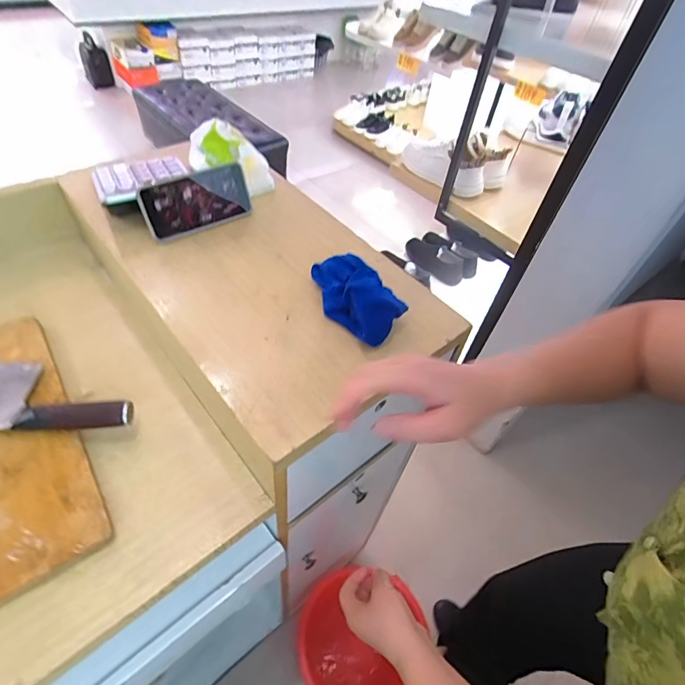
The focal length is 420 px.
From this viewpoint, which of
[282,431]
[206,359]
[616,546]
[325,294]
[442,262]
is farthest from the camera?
[442,262]

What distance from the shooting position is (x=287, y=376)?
445 mm

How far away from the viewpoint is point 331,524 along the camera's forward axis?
1062 millimetres

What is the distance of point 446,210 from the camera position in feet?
3.892

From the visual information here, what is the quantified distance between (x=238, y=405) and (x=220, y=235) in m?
0.277

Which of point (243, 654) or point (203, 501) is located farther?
point (243, 654)

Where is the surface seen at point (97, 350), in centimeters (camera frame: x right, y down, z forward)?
(-32.4, 1.1, 55.9)

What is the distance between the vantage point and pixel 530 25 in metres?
1.039

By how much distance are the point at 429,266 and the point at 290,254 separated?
1122mm

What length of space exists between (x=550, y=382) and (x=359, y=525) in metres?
0.836

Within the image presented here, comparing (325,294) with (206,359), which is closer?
(206,359)

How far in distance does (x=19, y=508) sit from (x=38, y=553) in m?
0.051

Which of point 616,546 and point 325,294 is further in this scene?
point 616,546

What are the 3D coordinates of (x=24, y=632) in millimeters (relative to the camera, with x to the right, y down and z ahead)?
(-275, 251, 366)

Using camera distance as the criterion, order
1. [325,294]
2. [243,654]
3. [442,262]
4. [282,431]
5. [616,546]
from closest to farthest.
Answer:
[282,431], [325,294], [616,546], [243,654], [442,262]

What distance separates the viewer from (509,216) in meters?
1.261

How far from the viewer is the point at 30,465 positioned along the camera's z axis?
440 mm

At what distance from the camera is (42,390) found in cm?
49.4

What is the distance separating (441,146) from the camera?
116.1 cm

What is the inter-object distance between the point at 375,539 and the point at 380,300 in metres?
1.185

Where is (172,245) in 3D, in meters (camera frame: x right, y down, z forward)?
(-0.225, -0.129, 0.560)

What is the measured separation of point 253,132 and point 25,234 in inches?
70.31

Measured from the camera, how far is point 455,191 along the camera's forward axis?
117.8 centimetres
